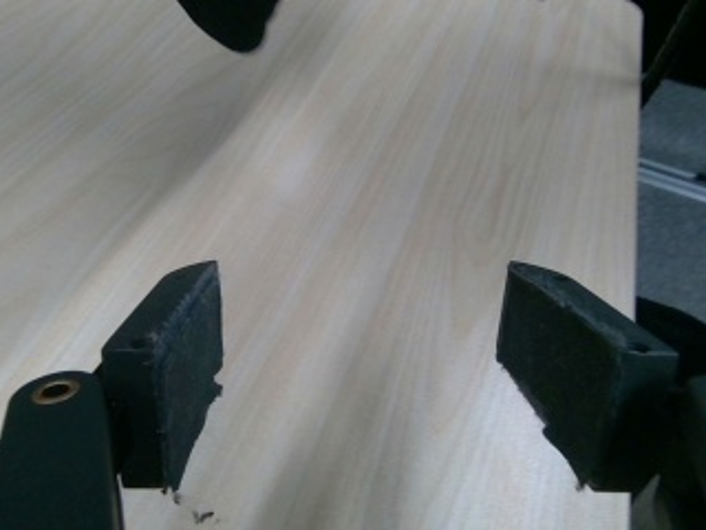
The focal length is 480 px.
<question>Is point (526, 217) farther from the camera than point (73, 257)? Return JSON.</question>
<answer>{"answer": true}</answer>
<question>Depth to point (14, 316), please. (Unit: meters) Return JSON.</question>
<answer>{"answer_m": 0.181}</answer>
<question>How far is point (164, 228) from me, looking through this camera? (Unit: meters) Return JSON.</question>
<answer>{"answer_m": 0.215}</answer>
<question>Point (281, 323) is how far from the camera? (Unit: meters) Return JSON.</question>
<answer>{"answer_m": 0.194}</answer>
